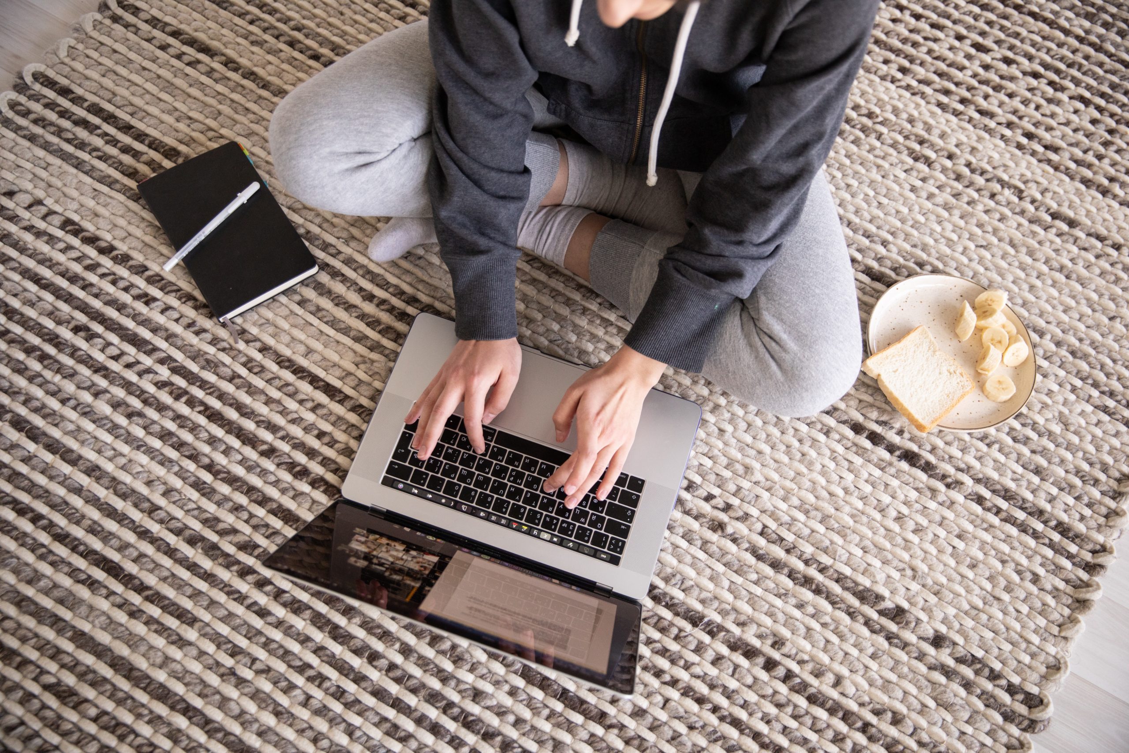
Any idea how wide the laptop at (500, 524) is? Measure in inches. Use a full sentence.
The laptop at (500, 524) is roughly 13.6in across.

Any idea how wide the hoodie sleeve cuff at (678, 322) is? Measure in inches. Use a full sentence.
The hoodie sleeve cuff at (678, 322) is roughly 3.4in across.

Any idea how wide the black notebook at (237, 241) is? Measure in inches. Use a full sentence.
The black notebook at (237, 241) is roughly 5.3in across.

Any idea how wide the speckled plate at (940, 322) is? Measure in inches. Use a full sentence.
The speckled plate at (940, 322) is roughly 8.6in across.

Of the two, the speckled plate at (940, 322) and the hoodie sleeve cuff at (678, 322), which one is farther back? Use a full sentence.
Measured from the camera, the farther of the speckled plate at (940, 322) and the hoodie sleeve cuff at (678, 322) is the speckled plate.

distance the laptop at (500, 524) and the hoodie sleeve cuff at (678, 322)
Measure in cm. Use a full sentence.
The direct distance between the laptop at (500, 524) and the hoodie sleeve cuff at (678, 322) works out to 28.7cm.

